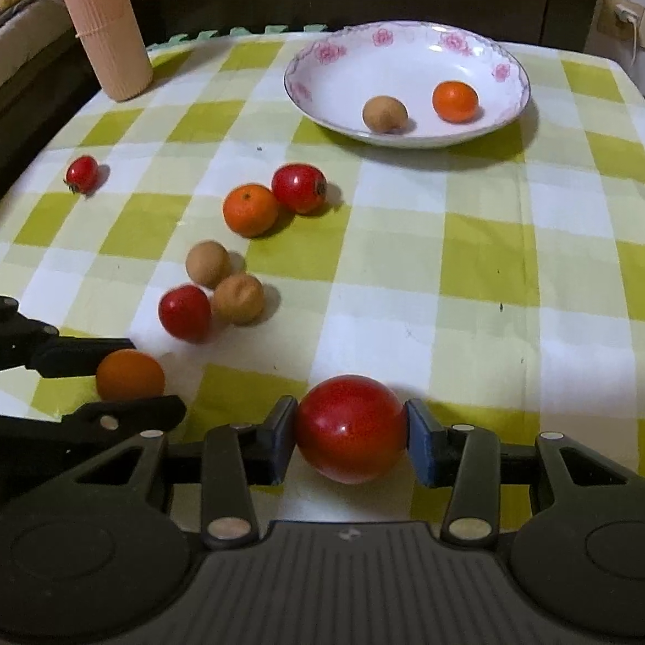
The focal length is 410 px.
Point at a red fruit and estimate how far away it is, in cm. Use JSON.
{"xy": [351, 428], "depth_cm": 11.9}
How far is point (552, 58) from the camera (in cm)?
30.7
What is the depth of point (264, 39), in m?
0.362
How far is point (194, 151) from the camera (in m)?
0.283
